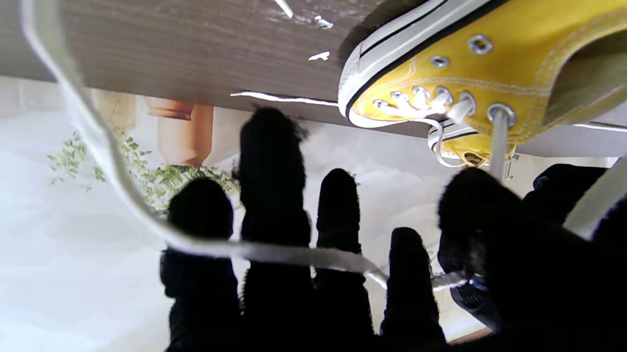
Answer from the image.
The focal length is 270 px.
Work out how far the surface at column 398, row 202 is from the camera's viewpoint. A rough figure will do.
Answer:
61 cm
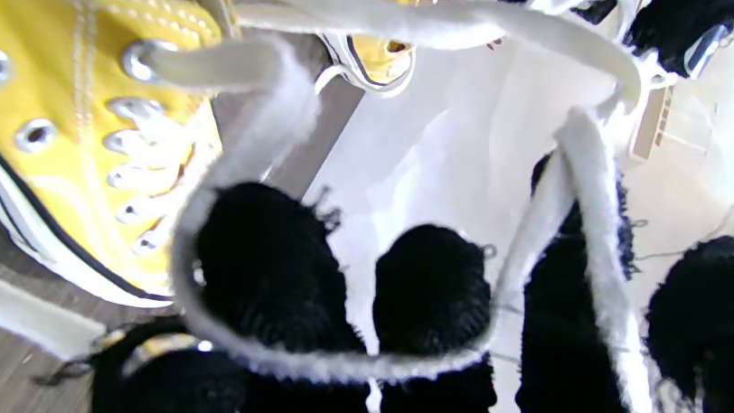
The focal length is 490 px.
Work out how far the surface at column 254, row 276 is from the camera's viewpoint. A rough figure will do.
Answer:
7 cm
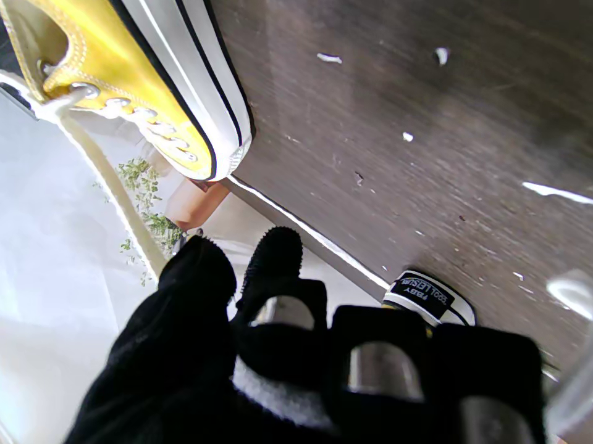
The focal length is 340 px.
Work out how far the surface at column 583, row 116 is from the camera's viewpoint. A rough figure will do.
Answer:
7 cm
